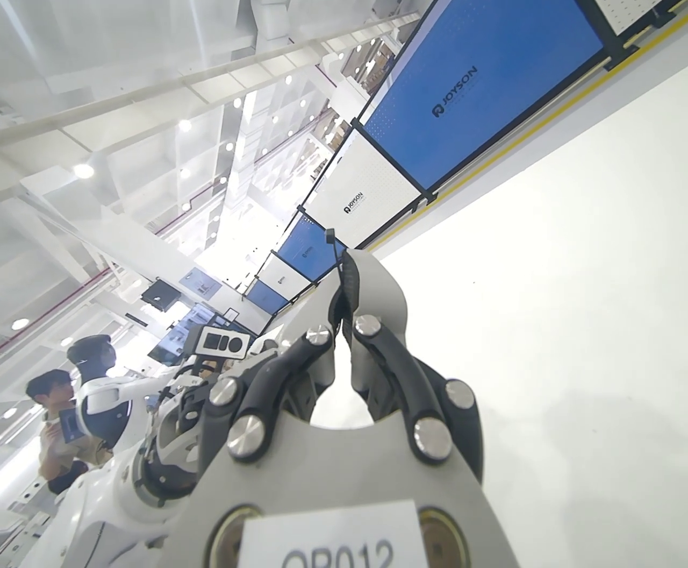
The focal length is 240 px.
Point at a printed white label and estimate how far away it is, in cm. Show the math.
Location: (327, 532)
Endpoints: (242, 533), (421, 533)
Size in pixels = 421 - 242 = 179 px
Physical size ≈ 3.3 cm
Distance from the camera = focal length * physical size / size in pixels = 240 * 3.3 / 179 = 4.4 cm
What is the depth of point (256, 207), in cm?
541.9
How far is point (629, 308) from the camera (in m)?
0.177
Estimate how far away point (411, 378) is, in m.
0.069
